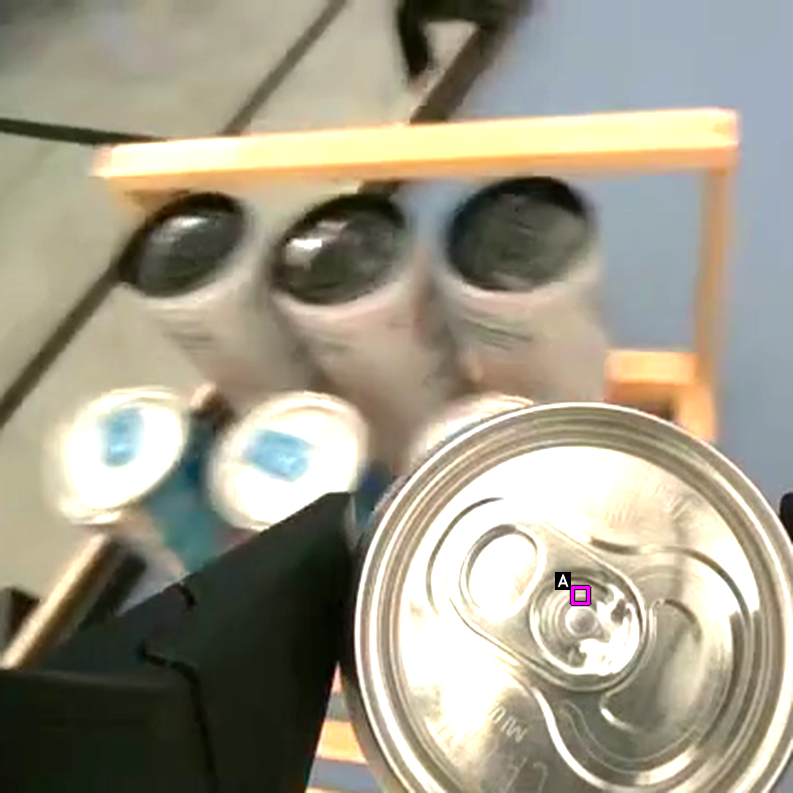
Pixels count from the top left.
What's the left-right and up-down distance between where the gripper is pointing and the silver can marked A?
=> right: 0.000 m and down: 0.003 m
